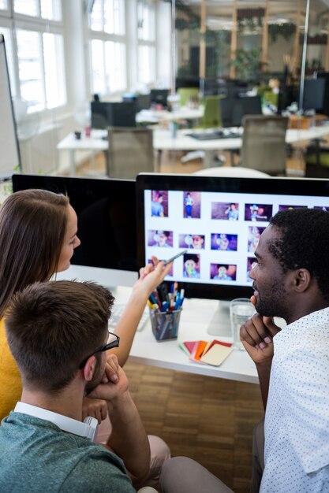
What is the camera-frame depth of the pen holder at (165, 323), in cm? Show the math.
Edges: (158, 310), (159, 342)
Actual size across the line of sight ≈ 9.9 cm
Apparent size = √((159 - 158)² + (342 - 310)²) = 32 px
Focal length ≈ 510 px
Depth = focal length × actual size / apparent size = 510 × 9.9 / 32 = 157.8 cm
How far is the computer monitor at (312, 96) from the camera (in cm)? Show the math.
Edges: (319, 77), (316, 111)
Actual size across the line of sight ≈ 33.4 cm
Apparent size = √((319 - 316)² + (111 - 77)²) = 34 px
Depth = focal length × actual size / apparent size = 510 × 33.4 / 34 = 501.0 cm
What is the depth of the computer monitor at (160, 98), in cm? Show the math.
Edges: (149, 95), (168, 95)
Actual size across the line of sight ≈ 20.9 cm
Apparent size = 168 - 149 = 19 px
Depth = focal length × actual size / apparent size = 510 × 20.9 / 19 = 561.0 cm
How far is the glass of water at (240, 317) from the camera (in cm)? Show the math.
Edges: (242, 298), (242, 349)
Actual size across the line of sight ≈ 15.8 cm
Apparent size = 349 - 298 = 51 px
Depth = focal length × actual size / apparent size = 510 × 15.8 / 51 = 158.0 cm
